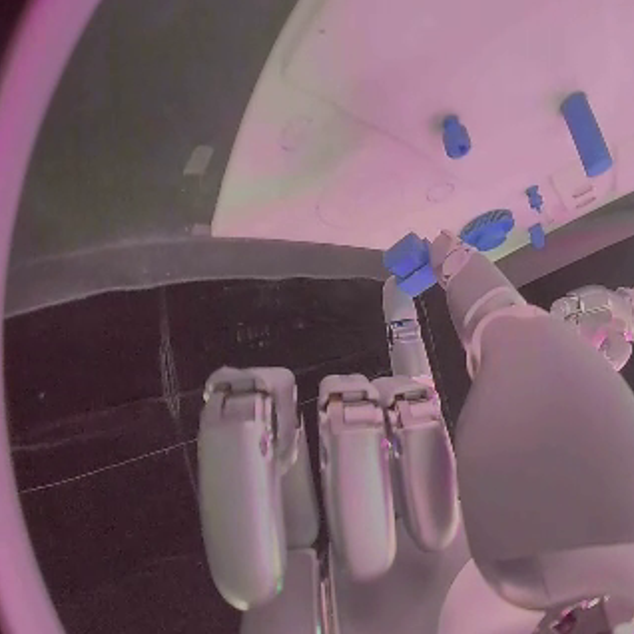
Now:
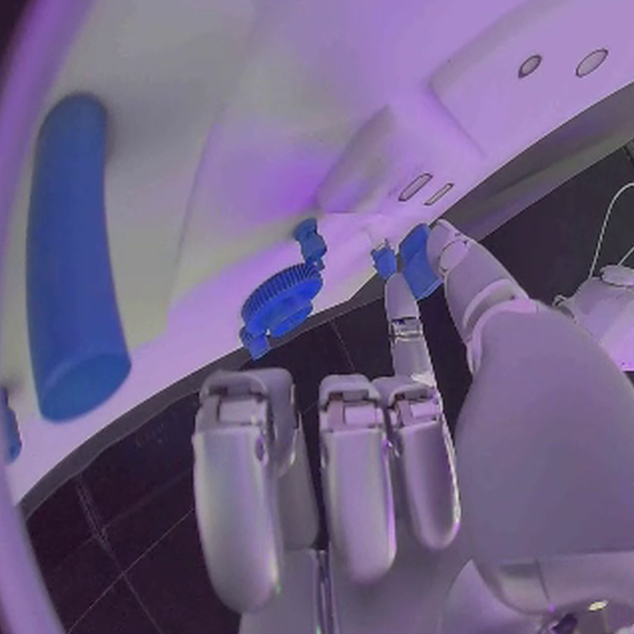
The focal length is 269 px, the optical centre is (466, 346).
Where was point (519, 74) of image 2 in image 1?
out of view
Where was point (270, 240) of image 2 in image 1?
[520, 183]
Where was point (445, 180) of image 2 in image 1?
[593, 194]
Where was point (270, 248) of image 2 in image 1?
[515, 187]
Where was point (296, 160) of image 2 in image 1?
[562, 151]
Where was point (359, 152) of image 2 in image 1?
[580, 161]
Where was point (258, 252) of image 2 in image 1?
[511, 186]
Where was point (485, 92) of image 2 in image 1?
[632, 154]
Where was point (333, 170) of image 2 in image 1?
[565, 164]
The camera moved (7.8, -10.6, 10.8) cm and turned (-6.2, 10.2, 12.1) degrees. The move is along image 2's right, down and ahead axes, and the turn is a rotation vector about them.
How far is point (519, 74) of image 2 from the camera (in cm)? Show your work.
Same point in image 1: out of view, so can't triangulate
Estimated depth ≈ 9.9 cm
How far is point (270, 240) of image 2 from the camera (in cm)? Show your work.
Same point in image 1: (520, 183)
Lens distortion: too large to triangulate
Estimated depth ≈ 10.8 cm
